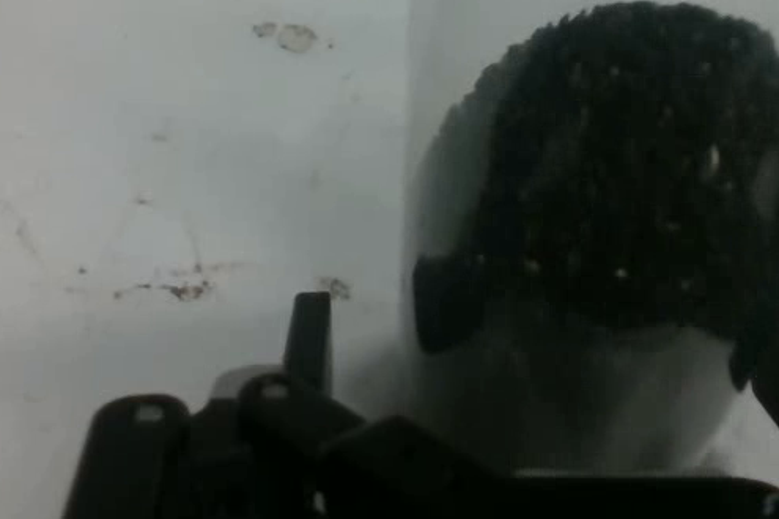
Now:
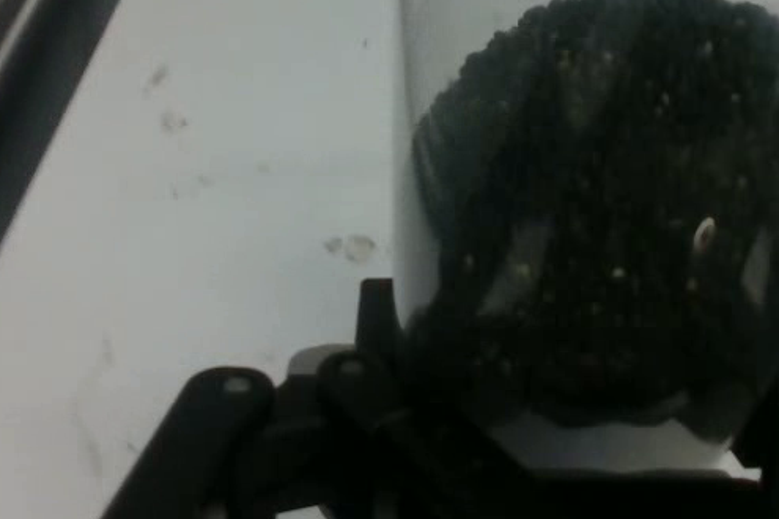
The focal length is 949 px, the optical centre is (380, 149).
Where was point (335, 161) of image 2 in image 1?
out of view
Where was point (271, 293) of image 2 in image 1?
[176, 71]
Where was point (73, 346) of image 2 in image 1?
out of view
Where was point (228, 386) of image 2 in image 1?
on the gripper
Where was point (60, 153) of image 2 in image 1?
out of view
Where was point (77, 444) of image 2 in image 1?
out of view
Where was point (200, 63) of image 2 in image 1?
out of view
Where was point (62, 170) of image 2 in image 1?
out of view
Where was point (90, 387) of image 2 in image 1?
out of view
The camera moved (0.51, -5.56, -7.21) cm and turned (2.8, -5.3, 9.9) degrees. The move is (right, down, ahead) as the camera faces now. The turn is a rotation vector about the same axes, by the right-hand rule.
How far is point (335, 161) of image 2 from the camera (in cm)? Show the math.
Same point in image 1: out of view, so can't triangulate
Estimated depth ≈ 40.4 cm
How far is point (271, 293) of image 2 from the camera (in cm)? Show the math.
Same point in image 1: (176, 71)
Lens distortion: small
With the camera's turn undone = (176, 71) rotated by (-2.8, 5.3, -9.9) degrees = (260, 146)
Shift in y = 146 − 293 = -147 px
Pixels from centre = 146 − 149 = -3 px
Depth = (focal length × move down − pixels from centre × move ahead) ÷ shift = (949 × (-5.56) − (-3) × (-7.21)) ÷ (-147) = (-5276.44 − 21.63) ÷ (-147) = -5298.07 ÷ (-147) = 36.0 cm
